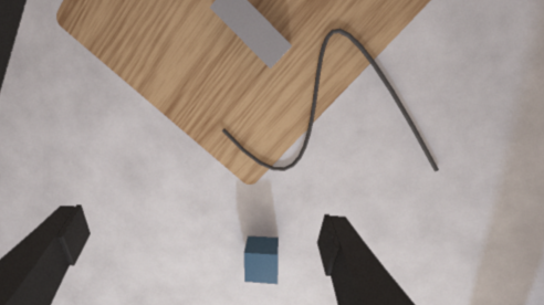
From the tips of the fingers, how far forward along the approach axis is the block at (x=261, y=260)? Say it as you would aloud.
seventeen centimetres
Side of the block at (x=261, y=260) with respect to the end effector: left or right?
right
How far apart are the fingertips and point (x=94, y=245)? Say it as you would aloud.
forty-two centimetres
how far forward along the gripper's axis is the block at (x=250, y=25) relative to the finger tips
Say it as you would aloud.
twenty-seven centimetres
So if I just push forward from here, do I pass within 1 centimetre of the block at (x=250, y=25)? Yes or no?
no
